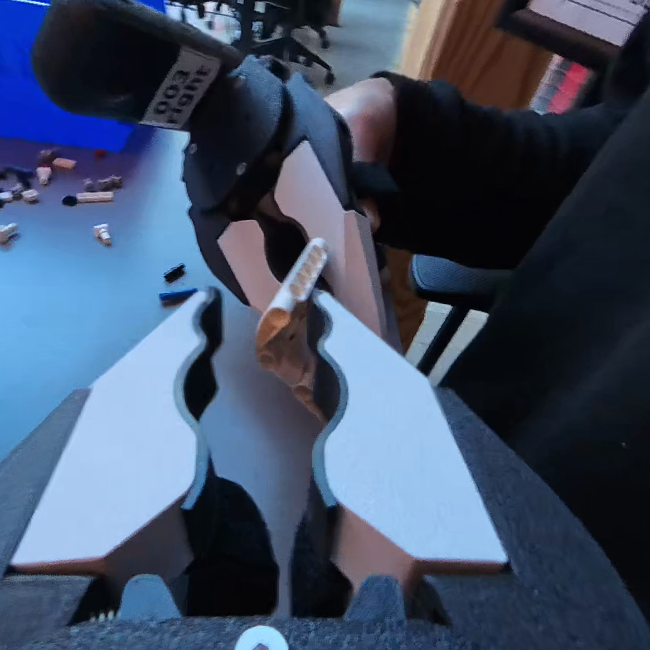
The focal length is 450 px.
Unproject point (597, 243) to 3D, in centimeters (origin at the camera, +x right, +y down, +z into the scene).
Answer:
(12.8, -3.9, 23.9)

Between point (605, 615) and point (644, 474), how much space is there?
0.496 ft

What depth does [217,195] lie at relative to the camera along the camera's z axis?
0.711 ft

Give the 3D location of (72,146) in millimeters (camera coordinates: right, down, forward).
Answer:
(-222, -154, 371)

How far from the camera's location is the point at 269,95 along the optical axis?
20.3cm

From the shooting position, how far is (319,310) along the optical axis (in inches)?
4.85

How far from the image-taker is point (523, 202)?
1.088 feet

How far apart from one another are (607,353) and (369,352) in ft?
0.53

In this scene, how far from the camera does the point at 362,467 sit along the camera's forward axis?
7.8 cm

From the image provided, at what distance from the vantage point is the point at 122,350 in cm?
22.5

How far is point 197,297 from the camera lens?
0.12m

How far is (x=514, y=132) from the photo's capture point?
32.2 cm

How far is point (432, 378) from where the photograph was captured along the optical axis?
4.416 feet

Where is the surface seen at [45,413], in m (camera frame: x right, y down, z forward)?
(-0.129, 0.041, 0.188)
